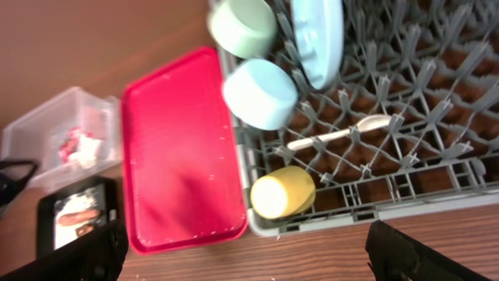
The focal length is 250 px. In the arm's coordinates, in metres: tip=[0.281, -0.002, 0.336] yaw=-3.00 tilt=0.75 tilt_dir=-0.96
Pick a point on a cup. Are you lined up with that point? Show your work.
Cup: at (242, 19)
Spot straight below the gripper: (330, 206)
Gap right in the image ~ -0.107 m
Gap up in the image ~ 0.288 m
Image right, in the arm's axes = (cos(yaw), sin(yaw)) = (cos(-3.00), sin(-3.00)) = (-0.990, -0.141)
Image up, in the arm's axes = (-sin(yaw), cos(yaw)) = (0.141, -0.990)
Move = gap right * image right + gap up * image up = -0.107 * (-0.990, -0.141) + 0.288 * (0.141, -0.990) = (0.147, -0.270) m
Target = tip + move = (0.281, -0.002) + (0.147, -0.270) = (0.428, -0.272) m
Distance to move = sqrt(0.147**2 + (-0.270)**2) = 0.307 m
Lined up (within 0.02 m)? 0.307 >= 0.02, so no
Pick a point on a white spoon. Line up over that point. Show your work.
White spoon: at (373, 122)
Spot straight below the gripper: (330, 206)
Gap right in the image ~ 0.071 m
Gap up in the image ~ 0.122 m
Image right, in the arm's axes = (cos(yaw), sin(yaw)) = (cos(-3.00), sin(-3.00)) = (-0.990, -0.141)
Image up, in the arm's axes = (-sin(yaw), cos(yaw)) = (0.141, -0.990)
Move = gap right * image right + gap up * image up = 0.071 * (-0.990, -0.141) + 0.122 * (0.141, -0.990) = (-0.053, -0.131) m
Target = tip + move = (0.281, -0.002) + (-0.053, -0.131) = (0.228, -0.133) m
Distance to move = sqrt((-0.053)**2 + (-0.131)**2) = 0.141 m
Lined up before the move (within 0.02 m)? 0.141 >= 0.02, so no
